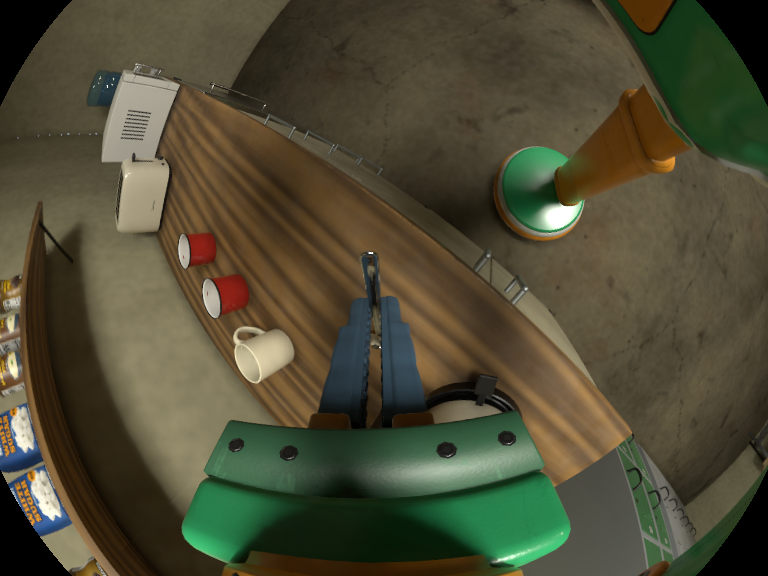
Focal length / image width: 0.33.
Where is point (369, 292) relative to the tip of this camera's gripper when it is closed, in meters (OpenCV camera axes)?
(-0.003, -0.011, -0.019)

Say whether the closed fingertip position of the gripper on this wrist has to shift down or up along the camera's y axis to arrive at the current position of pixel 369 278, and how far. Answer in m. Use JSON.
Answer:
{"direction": "up", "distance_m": 0.019}

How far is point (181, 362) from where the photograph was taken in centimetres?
51.9

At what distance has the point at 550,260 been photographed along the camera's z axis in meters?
1.01

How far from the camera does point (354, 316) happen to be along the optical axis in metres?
0.14

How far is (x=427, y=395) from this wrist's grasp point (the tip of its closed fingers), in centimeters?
26.3

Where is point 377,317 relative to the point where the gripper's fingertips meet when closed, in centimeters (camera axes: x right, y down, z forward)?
(0.1, 0.6, 0.1)

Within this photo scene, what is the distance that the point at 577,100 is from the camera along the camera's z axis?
29.90 inches

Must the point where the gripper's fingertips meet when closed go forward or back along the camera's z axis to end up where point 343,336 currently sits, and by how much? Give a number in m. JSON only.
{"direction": "back", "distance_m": 0.048}

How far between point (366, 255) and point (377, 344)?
0.441 feet

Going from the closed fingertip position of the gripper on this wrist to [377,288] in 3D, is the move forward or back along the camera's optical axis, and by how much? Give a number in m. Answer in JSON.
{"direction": "back", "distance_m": 0.022}

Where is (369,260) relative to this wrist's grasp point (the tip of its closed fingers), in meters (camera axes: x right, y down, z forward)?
(-0.002, -0.027, -0.044)

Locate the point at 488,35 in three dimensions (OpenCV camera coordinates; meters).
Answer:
(0.576, -1.392, 0.830)

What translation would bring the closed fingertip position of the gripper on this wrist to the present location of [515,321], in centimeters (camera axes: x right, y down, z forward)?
(17.7, 3.0, 13.5)

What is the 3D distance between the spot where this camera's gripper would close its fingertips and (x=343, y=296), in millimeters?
241

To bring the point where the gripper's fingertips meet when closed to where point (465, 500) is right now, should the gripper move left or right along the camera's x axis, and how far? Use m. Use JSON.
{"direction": "right", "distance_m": 0.021}

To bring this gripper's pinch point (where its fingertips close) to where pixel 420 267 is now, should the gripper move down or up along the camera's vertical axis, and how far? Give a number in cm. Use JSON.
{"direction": "up", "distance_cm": 4.1}

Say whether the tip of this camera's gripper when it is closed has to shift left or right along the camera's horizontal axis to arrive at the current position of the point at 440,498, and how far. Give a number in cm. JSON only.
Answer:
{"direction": "right", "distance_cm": 1.6}
